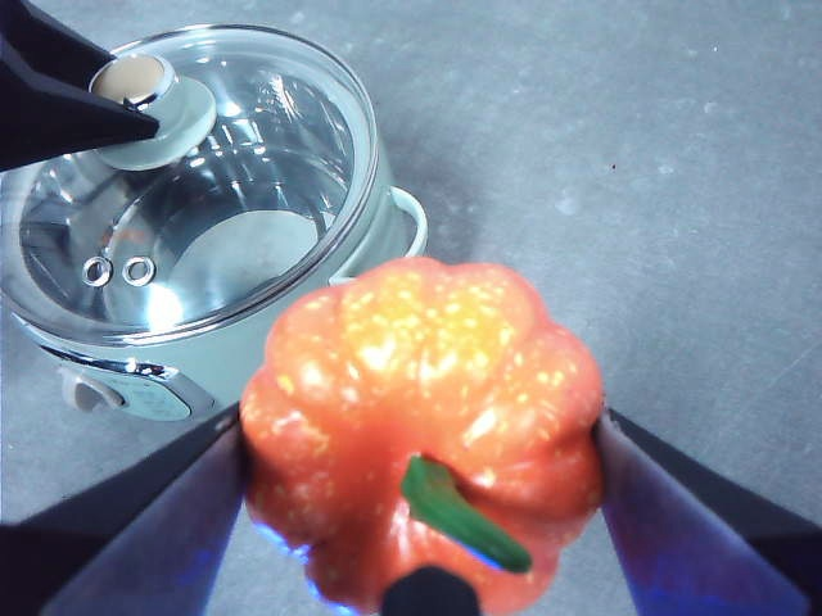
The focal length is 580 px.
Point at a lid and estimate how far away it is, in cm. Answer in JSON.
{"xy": [218, 262], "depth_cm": 46.4}
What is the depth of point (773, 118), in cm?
49.3
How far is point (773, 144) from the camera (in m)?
0.480
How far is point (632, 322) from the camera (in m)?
0.415
